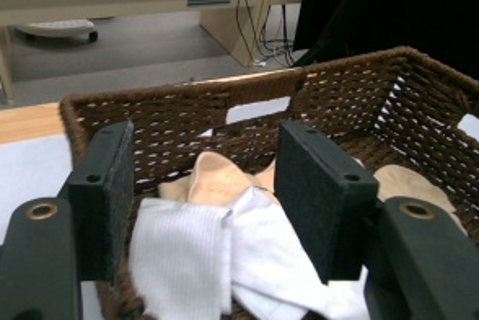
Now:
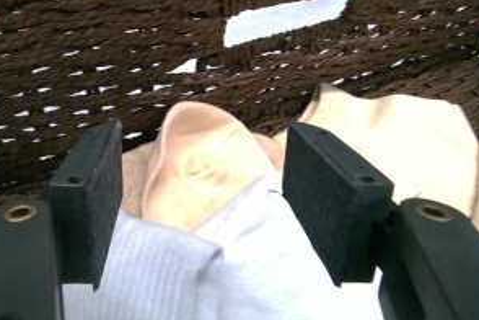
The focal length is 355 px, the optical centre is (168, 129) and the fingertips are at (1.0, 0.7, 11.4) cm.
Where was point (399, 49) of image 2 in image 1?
[325, 128]
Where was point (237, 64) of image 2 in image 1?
[233, 133]
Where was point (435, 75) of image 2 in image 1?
[349, 144]
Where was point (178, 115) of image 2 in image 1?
[203, 158]
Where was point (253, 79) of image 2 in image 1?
[241, 141]
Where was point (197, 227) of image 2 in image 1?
[219, 206]
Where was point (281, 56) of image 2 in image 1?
[255, 129]
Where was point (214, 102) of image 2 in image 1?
[221, 152]
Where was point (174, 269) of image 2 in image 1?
[211, 217]
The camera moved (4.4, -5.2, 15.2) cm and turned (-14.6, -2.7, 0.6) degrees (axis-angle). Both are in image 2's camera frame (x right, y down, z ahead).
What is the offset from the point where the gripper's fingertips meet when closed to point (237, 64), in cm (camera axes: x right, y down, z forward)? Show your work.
Match in image 1: (233, 133)
Lens distortion: small, but the shift is too small to rely on once the turn is undone
Depth by eye ≈ 19.1 cm
Right of the camera = (x - centre x) * depth / focal length = (237 - 168) * 19.1 / 355 = 3.7 cm
Down from the camera = (y - centre y) * depth / focal length = (64 - 129) * 19.1 / 355 = -3.5 cm
Offset = (right, down, depth) - fingertips = (3.7, -3.5, 19.1) - (1.0, 0.7, 11.4) = (2.7, -4.2, 7.7) cm
Between the fingers? no
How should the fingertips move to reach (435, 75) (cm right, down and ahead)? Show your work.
Match in image 1: (349, 144)
Lens distortion: small
With the camera's turn undone = (349, 144) rotated by (14.6, 2.7, -0.6) degrees = (375, 49)
Shift in x = 375 - 435 = -60 px
Pixels from centre = 375 - 168 = 207 px
Depth = (focal length * move right - pixels from centre * move ahead) / shift = (355 * 4.4 - 207 * 15.2) / (-60) = (1562 - 3146.4) / (-60) = -1584.4 / (-60) = 26.4 cm
Right of the camera ≈ 20.1 cm
Down from the camera ≈ -4.0 cm
Offset = (right, down, depth) - fingertips = (20.1, -4.0, 26.4) - (1.0, 0.7, 11.4) = (19.1, -4.7, 15.0) cm
Between the fingers? no
